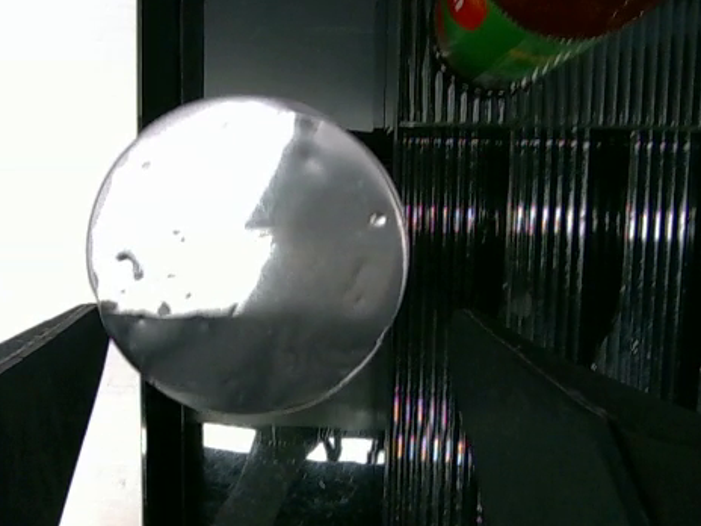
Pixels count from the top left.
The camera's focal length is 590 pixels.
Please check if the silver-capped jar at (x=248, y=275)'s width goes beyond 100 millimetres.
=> no
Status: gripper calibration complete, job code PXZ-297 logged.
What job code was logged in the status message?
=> PXZ-297
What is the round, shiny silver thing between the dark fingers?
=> A metallic disc, possibly a lid or can end
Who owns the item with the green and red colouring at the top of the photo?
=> Can't tell from the photo
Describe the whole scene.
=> A large, shiny silver disc with small dents and marks sits between two dark gripper fingers. Behind it is a black surface with a ribbed, reflective section on the right, and a bright white area is on the left. Part of a green and red object shows at the top right.
